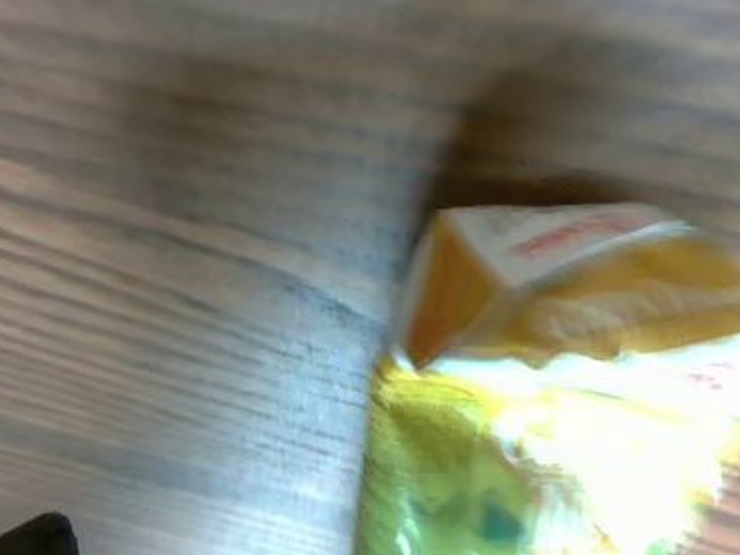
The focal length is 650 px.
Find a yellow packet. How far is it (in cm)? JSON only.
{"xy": [583, 365], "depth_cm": 9.9}
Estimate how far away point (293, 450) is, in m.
0.167
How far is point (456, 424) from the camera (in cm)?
11.2
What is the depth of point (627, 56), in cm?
11.4
